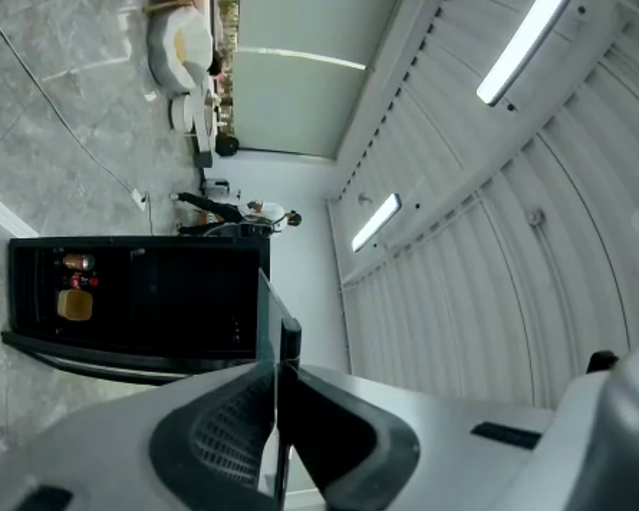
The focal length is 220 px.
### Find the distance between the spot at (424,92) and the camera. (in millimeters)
around 2154 millimeters

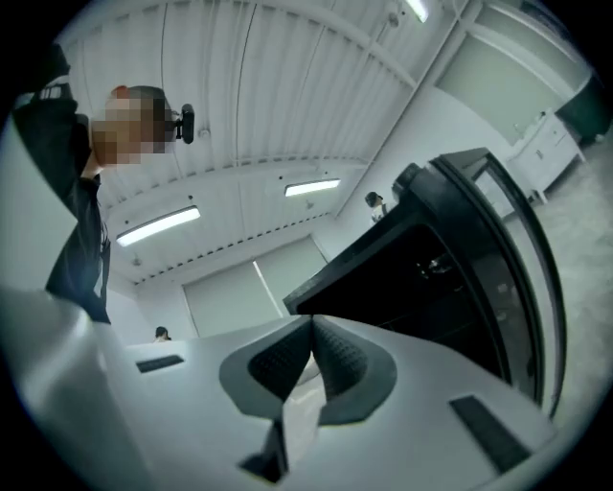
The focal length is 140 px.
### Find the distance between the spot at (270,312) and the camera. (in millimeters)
around 2884 millimeters

